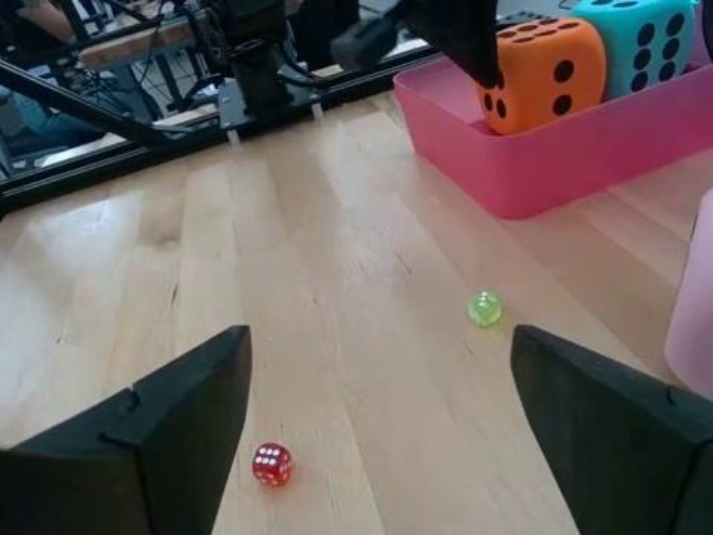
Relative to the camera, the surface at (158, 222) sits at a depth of 18.2 in.
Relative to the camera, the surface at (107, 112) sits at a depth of 21.4 in.
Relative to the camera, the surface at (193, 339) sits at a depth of 12.3 in.
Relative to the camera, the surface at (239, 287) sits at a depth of 13.7 in.
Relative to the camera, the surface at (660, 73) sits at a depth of 15.9 in.
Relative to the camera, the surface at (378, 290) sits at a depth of 12.3 in.
